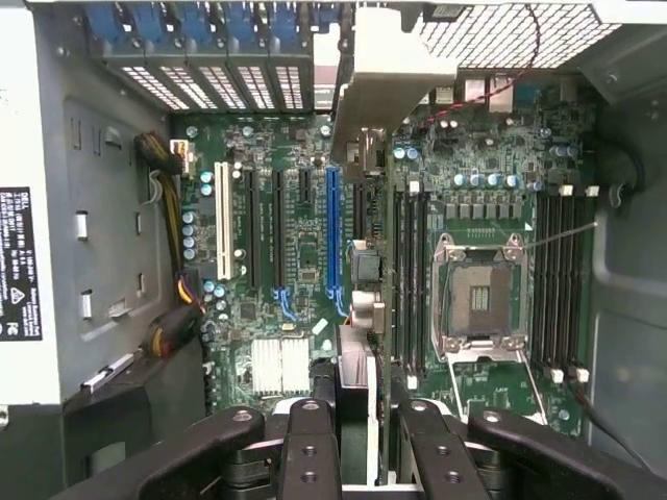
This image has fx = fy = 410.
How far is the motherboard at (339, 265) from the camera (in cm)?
32.3
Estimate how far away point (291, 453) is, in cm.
8.3
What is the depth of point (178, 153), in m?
0.272
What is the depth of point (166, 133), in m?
0.298
